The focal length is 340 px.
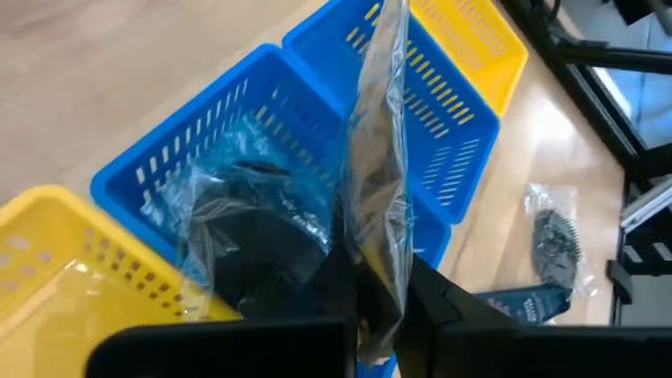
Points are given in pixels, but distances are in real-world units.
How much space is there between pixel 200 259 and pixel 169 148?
0.183 feet

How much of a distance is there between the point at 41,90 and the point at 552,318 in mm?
425

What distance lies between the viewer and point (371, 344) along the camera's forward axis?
0.080 meters

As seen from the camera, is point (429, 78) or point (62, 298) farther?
point (429, 78)

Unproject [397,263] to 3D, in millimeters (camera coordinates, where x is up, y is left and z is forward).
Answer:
(-15, -13, 75)

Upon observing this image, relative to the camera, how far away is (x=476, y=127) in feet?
0.899

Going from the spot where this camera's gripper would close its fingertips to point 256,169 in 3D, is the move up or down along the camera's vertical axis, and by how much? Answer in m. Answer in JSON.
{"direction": "up", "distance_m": 0.030}

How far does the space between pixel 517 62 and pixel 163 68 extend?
298 mm

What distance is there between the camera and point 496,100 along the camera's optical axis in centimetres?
29.1

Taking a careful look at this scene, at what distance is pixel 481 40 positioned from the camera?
0.335 metres

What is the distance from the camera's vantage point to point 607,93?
51.3 cm

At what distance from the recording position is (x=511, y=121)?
1.273 feet

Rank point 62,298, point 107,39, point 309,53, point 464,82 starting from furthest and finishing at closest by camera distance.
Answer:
point 464,82 → point 309,53 → point 107,39 → point 62,298

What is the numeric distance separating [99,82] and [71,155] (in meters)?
0.044

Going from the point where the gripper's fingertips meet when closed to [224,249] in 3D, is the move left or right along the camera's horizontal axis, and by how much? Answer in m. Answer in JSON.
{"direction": "left", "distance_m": 0.052}

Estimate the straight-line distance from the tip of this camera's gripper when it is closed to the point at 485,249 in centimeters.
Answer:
23.4

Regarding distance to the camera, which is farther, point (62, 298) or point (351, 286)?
point (62, 298)

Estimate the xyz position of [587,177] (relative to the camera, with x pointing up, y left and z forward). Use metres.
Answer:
(0.020, -0.332, 0.449)

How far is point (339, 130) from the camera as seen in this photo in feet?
0.637

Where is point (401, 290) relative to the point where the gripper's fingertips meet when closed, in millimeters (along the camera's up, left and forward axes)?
(-2, -3, -36)

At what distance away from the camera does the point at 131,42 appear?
0.195m

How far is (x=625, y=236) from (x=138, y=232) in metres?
0.579

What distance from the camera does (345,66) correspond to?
273 millimetres

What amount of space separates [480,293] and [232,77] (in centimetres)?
25.5

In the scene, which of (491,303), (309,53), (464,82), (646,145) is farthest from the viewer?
(646,145)

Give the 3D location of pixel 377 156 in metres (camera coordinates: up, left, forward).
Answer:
(0.009, -0.009, 0.083)

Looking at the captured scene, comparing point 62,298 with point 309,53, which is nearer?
point 62,298
